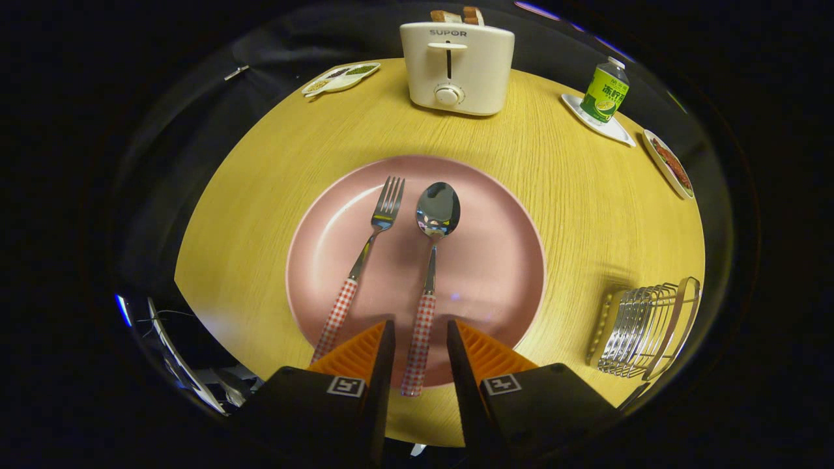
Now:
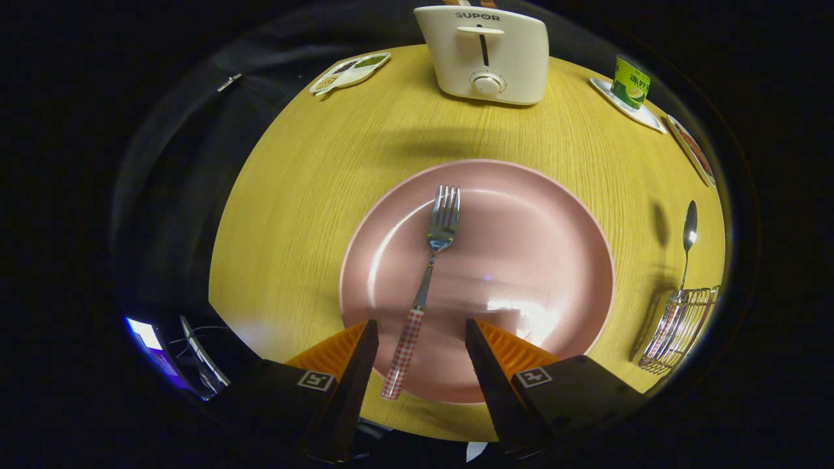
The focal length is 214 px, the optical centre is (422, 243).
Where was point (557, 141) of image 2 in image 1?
[508, 147]
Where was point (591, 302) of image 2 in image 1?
[530, 293]
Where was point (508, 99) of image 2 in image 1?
[466, 109]
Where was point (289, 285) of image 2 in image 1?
[247, 266]
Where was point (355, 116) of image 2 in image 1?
[332, 119]
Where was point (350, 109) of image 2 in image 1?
[329, 112]
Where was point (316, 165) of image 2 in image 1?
[289, 160]
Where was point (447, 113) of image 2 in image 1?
[411, 120]
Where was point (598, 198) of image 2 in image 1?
[543, 198]
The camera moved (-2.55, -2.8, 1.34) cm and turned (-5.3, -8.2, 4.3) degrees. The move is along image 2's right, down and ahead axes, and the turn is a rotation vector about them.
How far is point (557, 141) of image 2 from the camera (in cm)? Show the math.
Same point in image 1: (508, 147)
Lens distortion: too large to triangulate
Depth ~ 16.5 cm
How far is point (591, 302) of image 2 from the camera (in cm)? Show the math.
Same point in image 1: (530, 293)
Lens distortion: too large to triangulate
Depth ~ 11.9 cm
